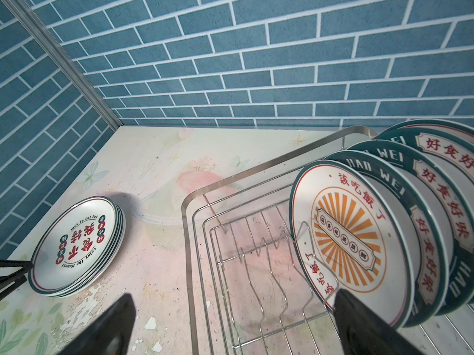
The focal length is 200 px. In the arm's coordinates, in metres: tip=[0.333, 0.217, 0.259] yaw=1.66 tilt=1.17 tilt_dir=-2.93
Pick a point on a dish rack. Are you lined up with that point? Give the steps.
Dish rack: pixel (258, 311)
Spot straight below the gripper: (278, 342)
Gap right in the picture ~ -0.025 m
Gap up in the picture ~ 0.036 m
Picture right, in the arm's axes = (cos(yaw), sin(yaw)) = (cos(1.66), sin(1.66)) = (-0.089, 0.996)
Picture up, in the arm's axes = (-sin(yaw), cos(yaw)) = (-0.996, -0.089)
Move = gap right * picture right + gap up * picture up = -0.025 * (-0.089, 0.996) + 0.036 * (-0.996, -0.089) = (-0.034, -0.028) m
New position = tip + move = (0.333, 0.217) + (-0.034, -0.028) = (0.299, 0.189) m
Length of the move = sqrt((-0.034)**2 + (-0.028)**2) = 0.044 m
Lined up (within 0.02 m)? 0.044 >= 0.02, so no
